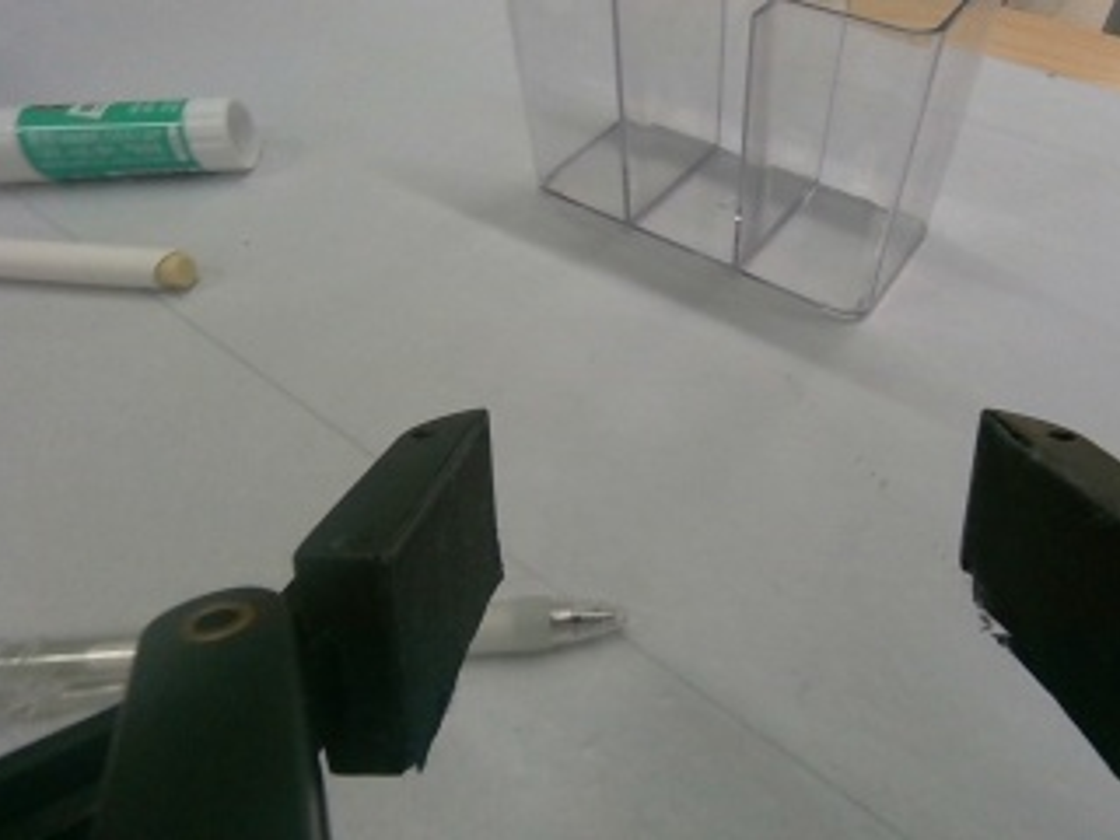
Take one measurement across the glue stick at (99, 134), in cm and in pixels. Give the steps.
Real span ≈ 2.3 cm
Opposite edges: (98, 106), (101, 176)
Span in pixels = √((101 - 98)² + (176 - 106)²) = 70 px
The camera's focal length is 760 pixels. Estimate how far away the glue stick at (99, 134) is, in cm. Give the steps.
Depth = focal length · real span / span in pixels = 760 · 2.3 / 70 = 25.0 cm
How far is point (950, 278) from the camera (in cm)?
24.1
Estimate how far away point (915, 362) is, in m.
0.219
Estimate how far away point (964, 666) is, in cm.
16.3
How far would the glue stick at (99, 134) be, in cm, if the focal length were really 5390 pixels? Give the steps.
Depth = focal length · real span / span in pixels = 5390 · 2.3 / 70 = 177.1 cm
